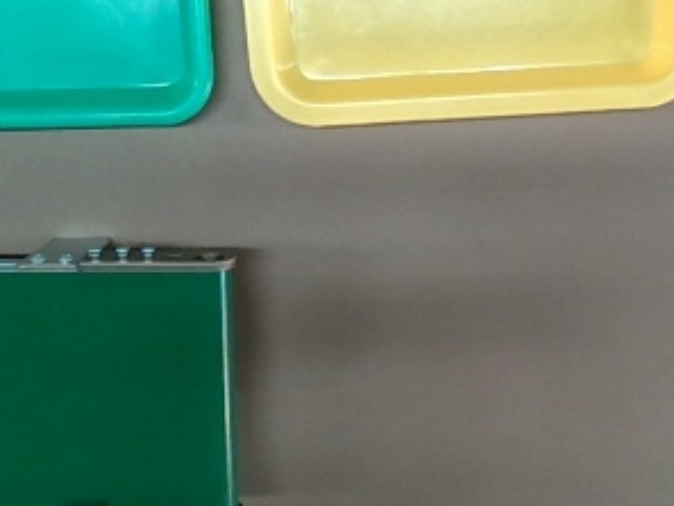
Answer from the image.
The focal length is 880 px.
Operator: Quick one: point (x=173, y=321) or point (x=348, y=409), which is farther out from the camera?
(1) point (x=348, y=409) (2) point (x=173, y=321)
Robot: 1
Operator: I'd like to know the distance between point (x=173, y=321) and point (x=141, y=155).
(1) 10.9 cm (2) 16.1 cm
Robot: 1
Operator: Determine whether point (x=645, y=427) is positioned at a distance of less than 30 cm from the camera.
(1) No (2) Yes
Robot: 1
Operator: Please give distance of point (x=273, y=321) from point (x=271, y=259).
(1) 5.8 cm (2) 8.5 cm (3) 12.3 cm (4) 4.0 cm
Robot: 4
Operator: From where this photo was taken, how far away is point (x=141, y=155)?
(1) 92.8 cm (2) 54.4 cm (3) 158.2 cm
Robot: 2
